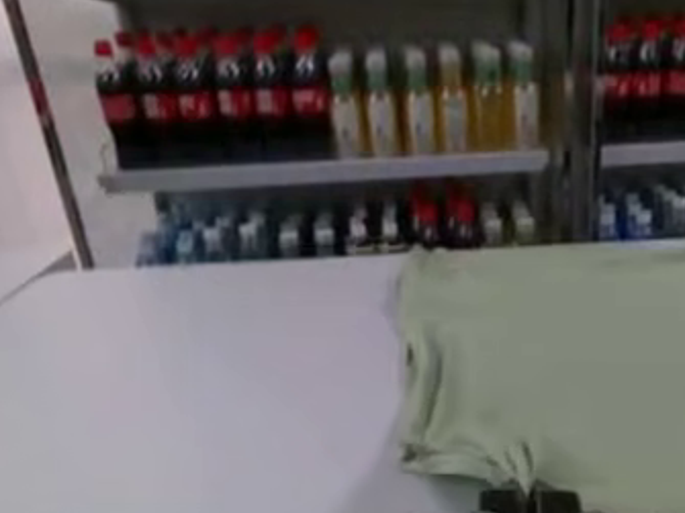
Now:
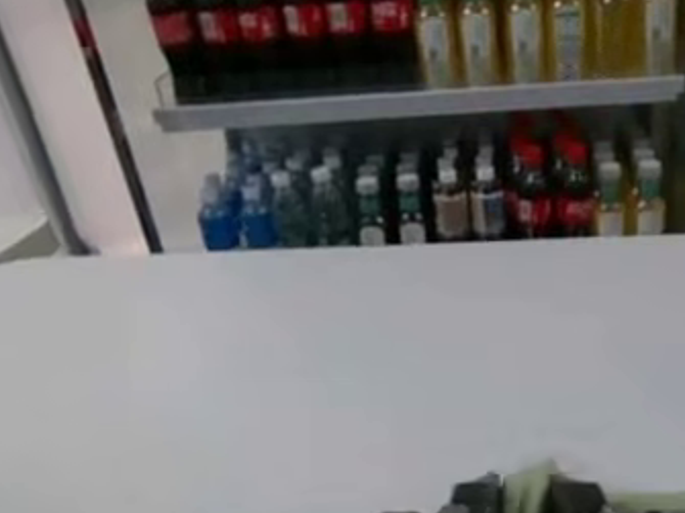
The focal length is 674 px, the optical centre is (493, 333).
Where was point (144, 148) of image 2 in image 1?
[88, 208]
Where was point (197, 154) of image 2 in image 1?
[130, 214]
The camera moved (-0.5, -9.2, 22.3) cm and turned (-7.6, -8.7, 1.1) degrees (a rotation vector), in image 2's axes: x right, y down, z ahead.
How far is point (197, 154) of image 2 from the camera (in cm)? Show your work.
Match in image 1: (130, 214)
Lens distortion: small
Corrected for the turn = (130, 214) rotated by (7.6, 8.7, -1.1) degrees = (241, 136)
Parallax in x = 241 - 197 = 44 px
Pixels from centre = 241 - 493 = -252 px
Depth = (focal length * move right - pixels from centre * move ahead) / parallax = (674 * (-0.5) - (-252) * 22.3) / 44 = (-337 - (-5619.6)) / 44 = 5282.6 / 44 = 120.1 cm
